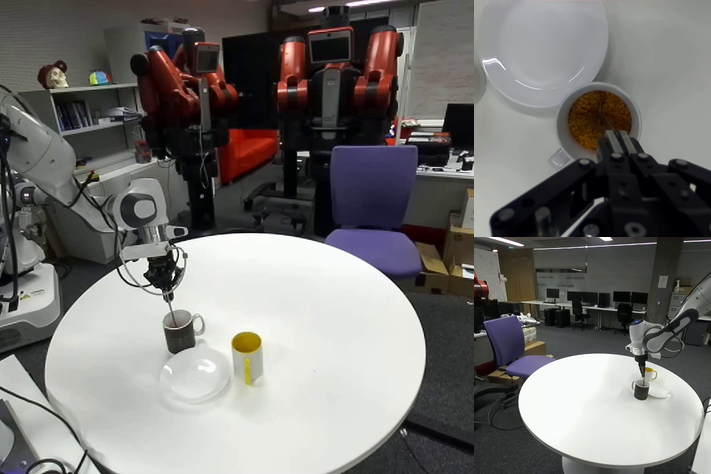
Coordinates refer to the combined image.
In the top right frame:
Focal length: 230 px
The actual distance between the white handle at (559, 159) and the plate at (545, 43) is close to 172 millimeters.
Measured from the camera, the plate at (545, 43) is 321 millimeters away.
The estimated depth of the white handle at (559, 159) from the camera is 335 millimeters.
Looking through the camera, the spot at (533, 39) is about 321 millimeters away.
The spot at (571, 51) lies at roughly 319 millimeters from the camera.
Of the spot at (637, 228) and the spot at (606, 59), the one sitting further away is the spot at (606, 59).
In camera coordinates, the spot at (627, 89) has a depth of 320 millimeters.
